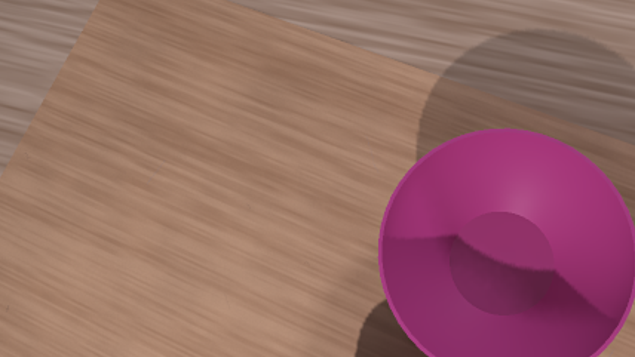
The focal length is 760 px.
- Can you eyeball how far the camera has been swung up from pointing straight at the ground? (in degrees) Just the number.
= 17
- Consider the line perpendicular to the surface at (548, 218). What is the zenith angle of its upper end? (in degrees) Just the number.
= 44
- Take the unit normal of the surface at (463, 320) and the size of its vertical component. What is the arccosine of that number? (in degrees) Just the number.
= 45
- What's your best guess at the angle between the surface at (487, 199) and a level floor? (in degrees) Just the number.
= 44
